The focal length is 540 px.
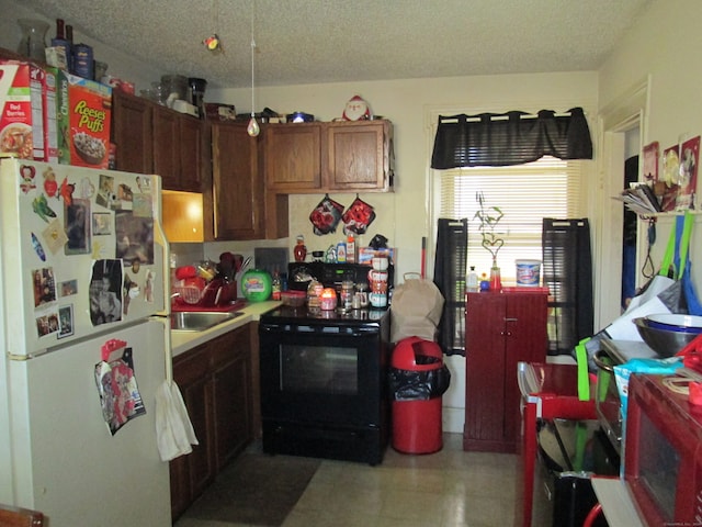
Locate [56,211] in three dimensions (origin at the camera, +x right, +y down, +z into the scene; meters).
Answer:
(-0.87, -0.15, 1.59)

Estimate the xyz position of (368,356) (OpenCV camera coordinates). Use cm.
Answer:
(10, 55, 319)

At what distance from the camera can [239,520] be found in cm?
269

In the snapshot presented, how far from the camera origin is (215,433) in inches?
118

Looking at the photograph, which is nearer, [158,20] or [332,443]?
[158,20]

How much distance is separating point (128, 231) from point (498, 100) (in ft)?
8.71

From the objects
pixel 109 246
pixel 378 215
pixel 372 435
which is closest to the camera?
pixel 109 246

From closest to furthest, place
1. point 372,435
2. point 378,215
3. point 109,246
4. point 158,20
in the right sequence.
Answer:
point 109,246 < point 158,20 < point 372,435 < point 378,215

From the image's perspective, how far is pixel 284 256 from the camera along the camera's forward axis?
4.01 metres

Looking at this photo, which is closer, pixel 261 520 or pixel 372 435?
pixel 261 520

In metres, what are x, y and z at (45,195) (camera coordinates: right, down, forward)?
(-0.88, -0.19, 1.54)

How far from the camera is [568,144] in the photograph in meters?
3.50

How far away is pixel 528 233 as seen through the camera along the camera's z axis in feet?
12.0

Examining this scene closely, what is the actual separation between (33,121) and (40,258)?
0.43m

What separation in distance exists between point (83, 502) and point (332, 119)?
2.86 m

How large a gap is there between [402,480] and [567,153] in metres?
2.29

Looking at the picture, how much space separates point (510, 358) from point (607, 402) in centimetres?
183

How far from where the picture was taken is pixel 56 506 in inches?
63.2

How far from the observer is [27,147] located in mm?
1615

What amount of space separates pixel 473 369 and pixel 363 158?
1533mm

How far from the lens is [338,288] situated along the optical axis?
3762 millimetres

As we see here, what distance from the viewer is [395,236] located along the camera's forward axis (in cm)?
383

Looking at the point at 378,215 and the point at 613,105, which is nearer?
the point at 613,105
